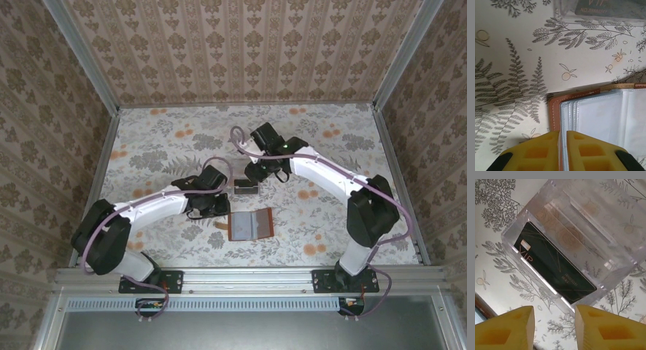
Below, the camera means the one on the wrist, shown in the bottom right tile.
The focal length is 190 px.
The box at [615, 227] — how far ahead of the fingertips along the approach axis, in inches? Roughly 5.1 inches.
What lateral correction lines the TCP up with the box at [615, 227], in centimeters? Right 7.0 centimeters.
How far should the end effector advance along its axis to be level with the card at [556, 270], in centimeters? Roughly 8.6 centimeters.
